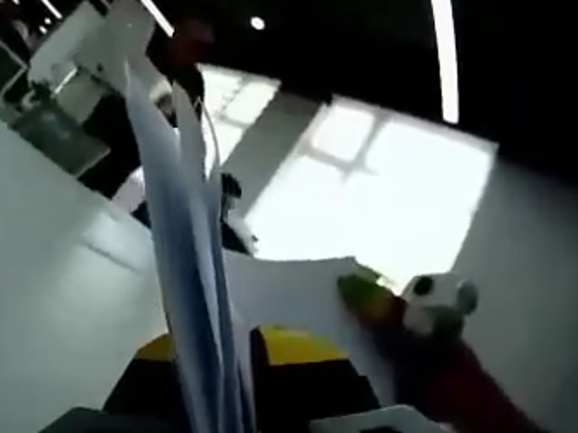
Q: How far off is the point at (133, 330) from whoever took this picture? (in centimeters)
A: 29
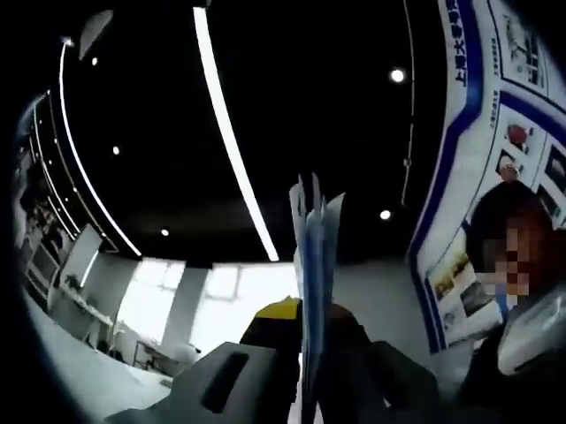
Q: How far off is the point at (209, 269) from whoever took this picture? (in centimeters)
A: 297
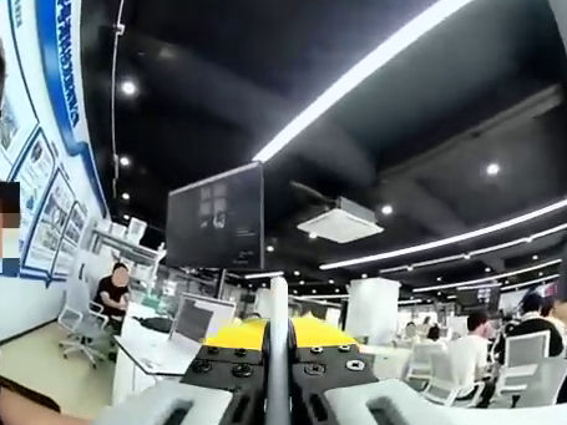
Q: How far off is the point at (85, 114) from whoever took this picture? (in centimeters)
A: 202
